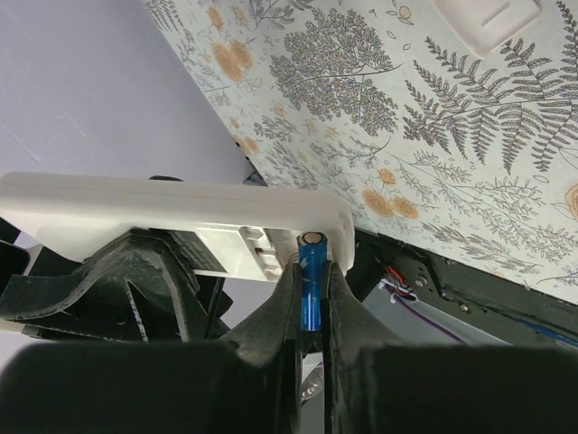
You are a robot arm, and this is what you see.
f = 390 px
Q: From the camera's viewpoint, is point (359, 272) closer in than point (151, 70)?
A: yes
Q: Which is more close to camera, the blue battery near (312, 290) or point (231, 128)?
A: the blue battery near (312, 290)
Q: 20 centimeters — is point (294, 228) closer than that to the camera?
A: yes
